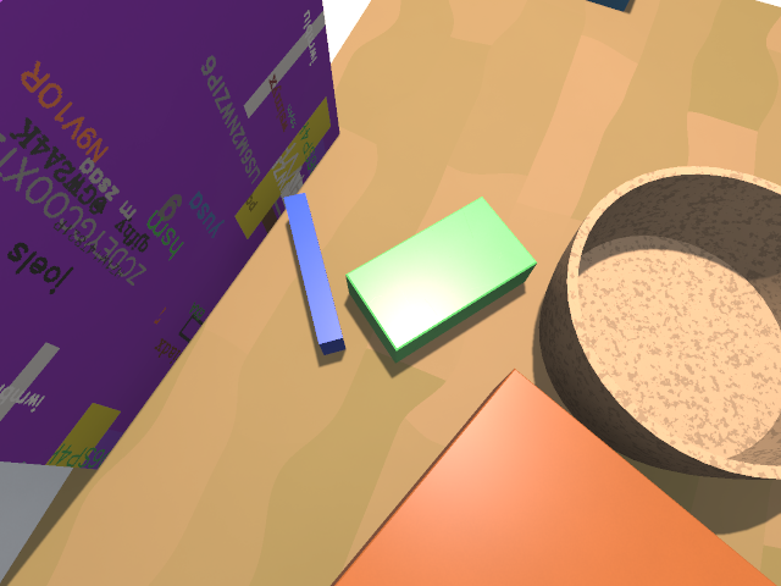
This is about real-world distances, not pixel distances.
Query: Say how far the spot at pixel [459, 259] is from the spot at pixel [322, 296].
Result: approx. 68 mm
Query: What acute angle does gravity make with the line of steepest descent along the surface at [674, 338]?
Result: approx. 90°
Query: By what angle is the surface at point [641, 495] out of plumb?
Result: approx. 90°
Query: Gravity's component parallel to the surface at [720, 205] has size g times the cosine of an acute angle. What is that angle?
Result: approx. 3°
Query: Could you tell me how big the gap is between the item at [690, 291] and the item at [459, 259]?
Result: approx. 9 mm
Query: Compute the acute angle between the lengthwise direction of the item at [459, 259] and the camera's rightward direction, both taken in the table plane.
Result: approx. 33°
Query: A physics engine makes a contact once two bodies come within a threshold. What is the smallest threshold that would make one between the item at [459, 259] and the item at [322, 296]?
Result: approx. 9 mm
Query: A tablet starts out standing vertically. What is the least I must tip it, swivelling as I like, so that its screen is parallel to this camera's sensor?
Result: approx. 68°
